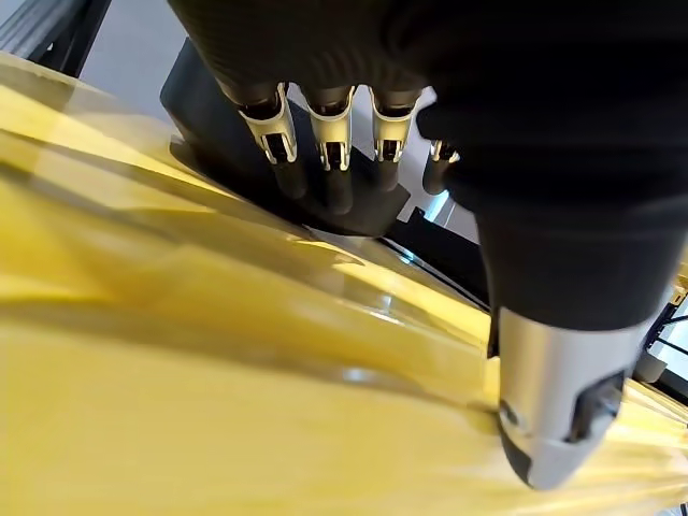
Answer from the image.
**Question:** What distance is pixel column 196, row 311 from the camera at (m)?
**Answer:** 0.076 metres.

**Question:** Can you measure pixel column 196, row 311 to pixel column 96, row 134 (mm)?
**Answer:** 137 millimetres.

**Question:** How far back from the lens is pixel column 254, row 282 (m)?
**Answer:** 0.087 metres.

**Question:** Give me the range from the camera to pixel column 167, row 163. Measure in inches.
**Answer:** 6.6 inches.

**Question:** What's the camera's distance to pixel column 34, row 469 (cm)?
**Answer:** 5.0 centimetres.

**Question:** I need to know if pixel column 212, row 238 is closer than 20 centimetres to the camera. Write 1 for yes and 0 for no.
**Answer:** 1

